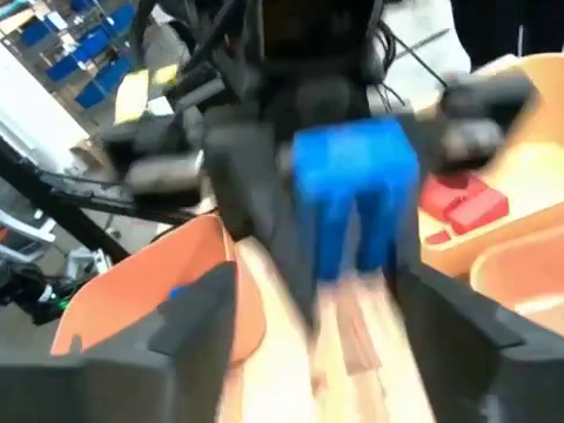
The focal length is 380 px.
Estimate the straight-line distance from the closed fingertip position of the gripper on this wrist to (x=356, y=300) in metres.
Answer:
0.383

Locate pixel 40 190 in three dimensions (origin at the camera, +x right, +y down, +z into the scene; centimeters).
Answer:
(-36.7, -3.1, 56.7)

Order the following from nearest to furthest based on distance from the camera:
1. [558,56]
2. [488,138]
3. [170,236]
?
[488,138] < [558,56] < [170,236]

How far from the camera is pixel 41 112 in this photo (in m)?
3.713

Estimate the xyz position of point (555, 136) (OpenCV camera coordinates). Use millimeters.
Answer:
(335, -92, 469)

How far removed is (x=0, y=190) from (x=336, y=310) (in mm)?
2292

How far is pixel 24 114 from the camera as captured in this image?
3645 mm

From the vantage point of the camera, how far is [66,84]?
4571mm

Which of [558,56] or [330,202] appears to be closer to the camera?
[330,202]

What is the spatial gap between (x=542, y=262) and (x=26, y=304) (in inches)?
34.42

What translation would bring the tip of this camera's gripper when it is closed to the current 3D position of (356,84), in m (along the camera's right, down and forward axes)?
(0.025, -0.076, 0.061)

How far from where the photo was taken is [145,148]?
0.156m

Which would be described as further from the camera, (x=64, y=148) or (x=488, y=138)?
(x=64, y=148)

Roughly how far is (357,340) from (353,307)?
1.76 inches

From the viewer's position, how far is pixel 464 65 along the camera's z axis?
2.204 metres

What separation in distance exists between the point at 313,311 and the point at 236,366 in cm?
40.4

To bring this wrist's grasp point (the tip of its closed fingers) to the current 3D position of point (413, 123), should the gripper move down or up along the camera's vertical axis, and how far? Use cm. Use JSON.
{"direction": "up", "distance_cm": 5.3}

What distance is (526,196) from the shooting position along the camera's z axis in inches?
17.94

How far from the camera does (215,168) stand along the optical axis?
153mm

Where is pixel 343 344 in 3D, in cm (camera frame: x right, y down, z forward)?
(7.1, 15.4, 43.9)

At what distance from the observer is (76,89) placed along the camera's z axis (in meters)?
4.608

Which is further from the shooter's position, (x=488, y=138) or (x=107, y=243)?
(x=107, y=243)

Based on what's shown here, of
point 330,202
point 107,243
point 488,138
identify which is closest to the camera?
point 330,202

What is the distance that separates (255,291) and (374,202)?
0.434m

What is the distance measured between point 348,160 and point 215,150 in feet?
0.200

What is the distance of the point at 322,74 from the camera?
0.170 m

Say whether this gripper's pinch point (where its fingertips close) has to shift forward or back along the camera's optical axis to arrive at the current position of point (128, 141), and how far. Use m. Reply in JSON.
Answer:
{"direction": "forward", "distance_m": 0.044}
